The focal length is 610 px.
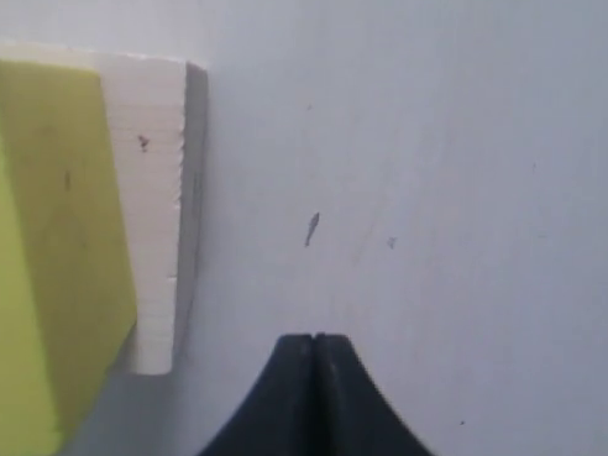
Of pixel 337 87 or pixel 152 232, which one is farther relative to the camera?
pixel 337 87

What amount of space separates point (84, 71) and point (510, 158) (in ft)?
0.54

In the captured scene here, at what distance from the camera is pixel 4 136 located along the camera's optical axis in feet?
0.29

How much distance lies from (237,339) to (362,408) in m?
0.16

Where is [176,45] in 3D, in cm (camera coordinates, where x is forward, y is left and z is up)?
(21.6, 4.5, 6.5)

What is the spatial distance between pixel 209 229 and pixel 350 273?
0.189ft

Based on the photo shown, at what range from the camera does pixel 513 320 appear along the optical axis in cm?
25.1

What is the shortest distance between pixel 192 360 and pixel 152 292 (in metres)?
0.10

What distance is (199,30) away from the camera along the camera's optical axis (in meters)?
0.21

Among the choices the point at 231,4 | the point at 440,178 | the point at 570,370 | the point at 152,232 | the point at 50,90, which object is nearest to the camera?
the point at 50,90

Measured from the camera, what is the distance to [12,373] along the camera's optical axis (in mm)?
92

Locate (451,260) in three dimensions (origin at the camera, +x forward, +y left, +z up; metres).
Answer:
(0.243, -0.059, -0.013)

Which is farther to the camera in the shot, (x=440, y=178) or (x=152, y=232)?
(x=440, y=178)

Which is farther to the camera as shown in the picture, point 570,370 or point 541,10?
point 570,370

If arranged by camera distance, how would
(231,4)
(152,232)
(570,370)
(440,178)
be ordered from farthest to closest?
1. (570,370)
2. (440,178)
3. (231,4)
4. (152,232)

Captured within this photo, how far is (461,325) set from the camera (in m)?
0.25

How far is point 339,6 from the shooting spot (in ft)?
0.71

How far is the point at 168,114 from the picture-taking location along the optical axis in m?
0.14

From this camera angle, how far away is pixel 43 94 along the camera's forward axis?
4.09 inches

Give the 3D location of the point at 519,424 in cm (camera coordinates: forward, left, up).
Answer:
(26.2, -9.2, -8.4)

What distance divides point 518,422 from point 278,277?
122 mm

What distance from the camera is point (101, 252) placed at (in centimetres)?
13.1
